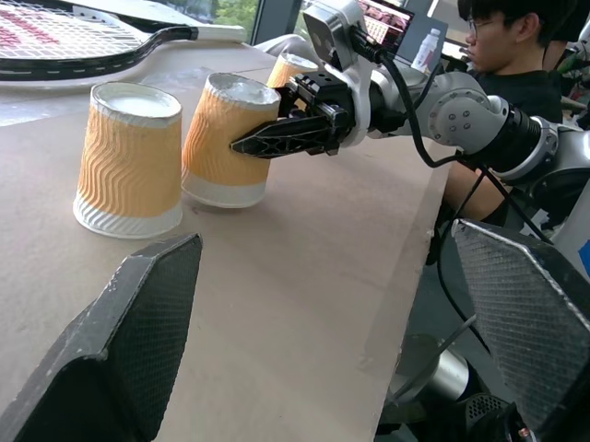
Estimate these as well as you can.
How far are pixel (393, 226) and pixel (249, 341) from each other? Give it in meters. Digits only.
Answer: 0.211
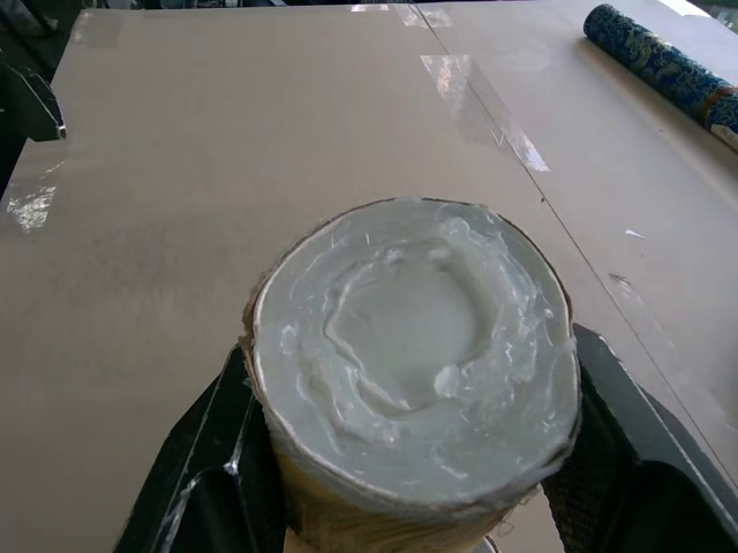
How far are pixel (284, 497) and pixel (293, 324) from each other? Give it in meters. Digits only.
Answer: 0.028
